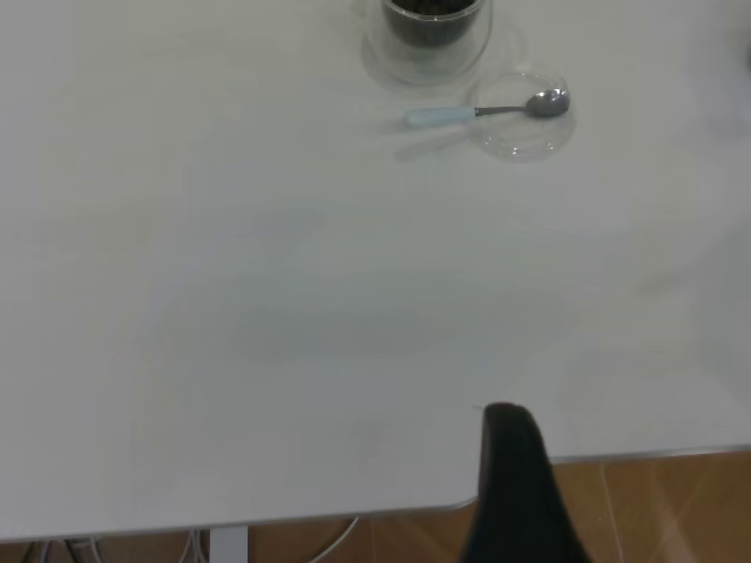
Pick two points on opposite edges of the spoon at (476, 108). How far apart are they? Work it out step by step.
True span: about 13.3 cm
Endpoints: (406, 114), (570, 102)
Span in the image = sqrt((570 - 406)^2 + (114 - 102)^2) = 164 px
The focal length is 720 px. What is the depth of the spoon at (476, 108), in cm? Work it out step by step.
Depth = focal length * true span / span in the image = 720 * 13.3 / 164 = 58.4 cm
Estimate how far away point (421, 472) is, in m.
0.461
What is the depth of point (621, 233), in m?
0.538
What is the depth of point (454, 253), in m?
0.528
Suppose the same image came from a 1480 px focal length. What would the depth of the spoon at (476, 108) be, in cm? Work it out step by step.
Depth = focal length * true span / span in the image = 1480 * 13.3 / 164 = 120.0 cm
